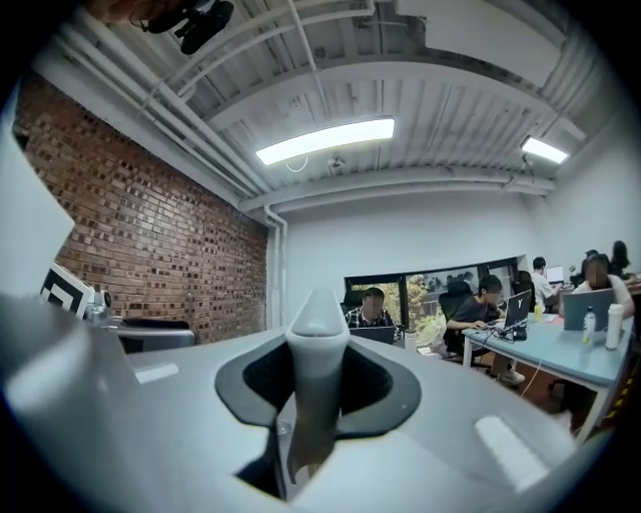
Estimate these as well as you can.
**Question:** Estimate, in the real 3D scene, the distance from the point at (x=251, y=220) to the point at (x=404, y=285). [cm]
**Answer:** 263.4

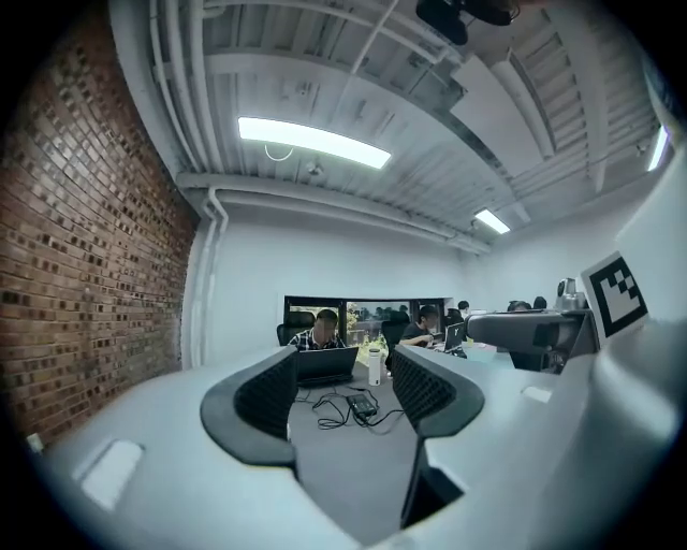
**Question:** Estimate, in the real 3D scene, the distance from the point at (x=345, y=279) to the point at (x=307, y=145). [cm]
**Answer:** 185.7

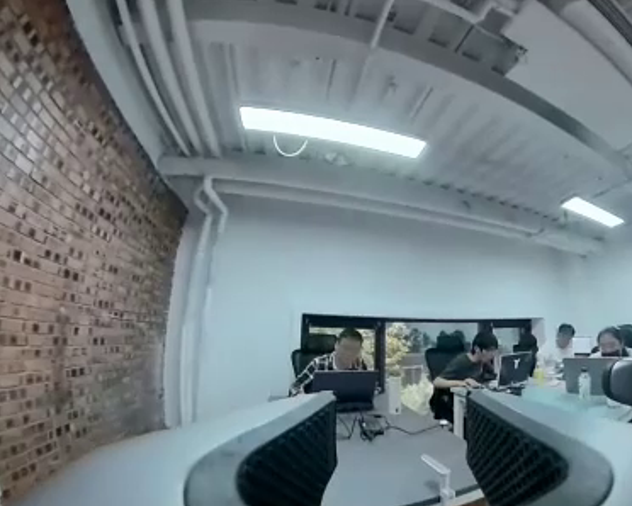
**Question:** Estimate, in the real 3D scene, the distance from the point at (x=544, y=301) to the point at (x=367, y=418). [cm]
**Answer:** 385.7

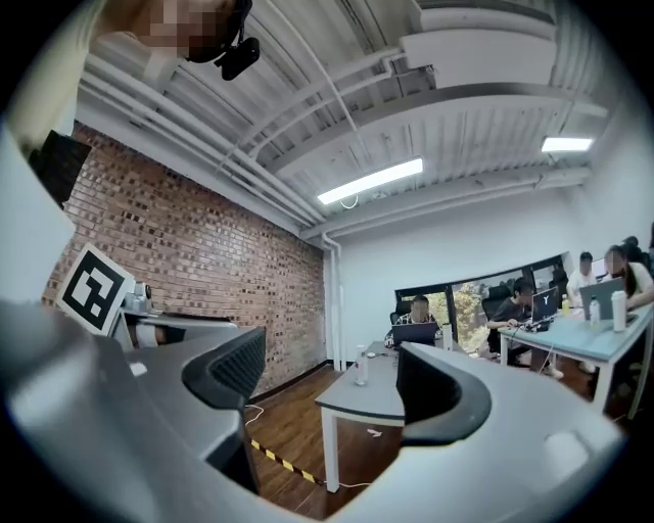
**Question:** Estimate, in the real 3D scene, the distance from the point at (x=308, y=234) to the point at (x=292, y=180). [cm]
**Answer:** 92.5

